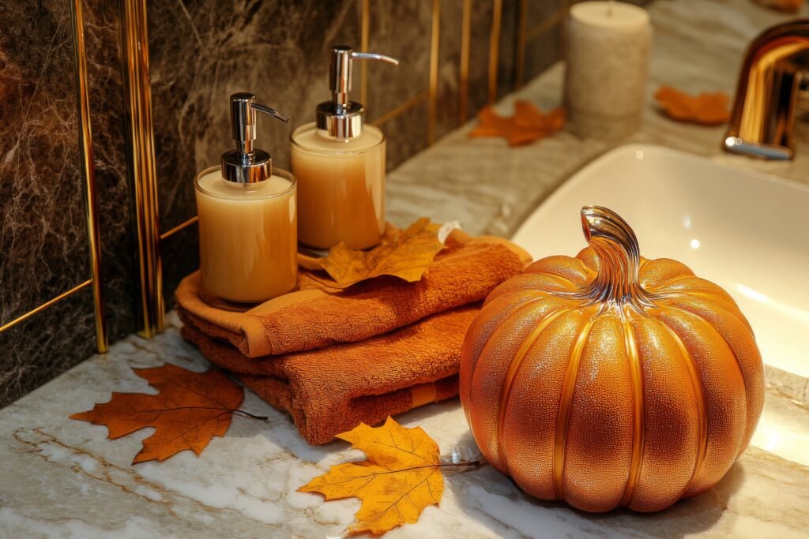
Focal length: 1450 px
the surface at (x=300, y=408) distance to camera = 1.076 m
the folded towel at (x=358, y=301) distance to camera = 1.130 m
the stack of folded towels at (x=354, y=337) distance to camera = 1.107 m
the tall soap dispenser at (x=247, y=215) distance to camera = 1.105 m
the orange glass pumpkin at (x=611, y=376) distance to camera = 0.969 m
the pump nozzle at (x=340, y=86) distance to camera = 1.158 m
